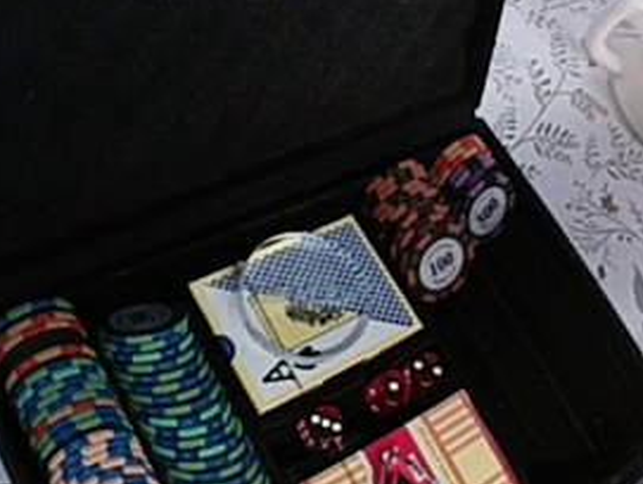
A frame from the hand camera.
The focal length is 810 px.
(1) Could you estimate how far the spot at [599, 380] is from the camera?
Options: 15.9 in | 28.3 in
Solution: 15.9 in
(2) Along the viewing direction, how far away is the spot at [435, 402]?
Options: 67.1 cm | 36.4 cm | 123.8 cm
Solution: 36.4 cm
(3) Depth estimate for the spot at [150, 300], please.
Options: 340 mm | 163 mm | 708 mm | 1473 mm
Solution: 340 mm
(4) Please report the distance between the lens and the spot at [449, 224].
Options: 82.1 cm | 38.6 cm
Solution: 38.6 cm
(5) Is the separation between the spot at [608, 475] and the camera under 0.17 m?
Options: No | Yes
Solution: No
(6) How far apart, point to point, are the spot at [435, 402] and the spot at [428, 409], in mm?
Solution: 6 mm
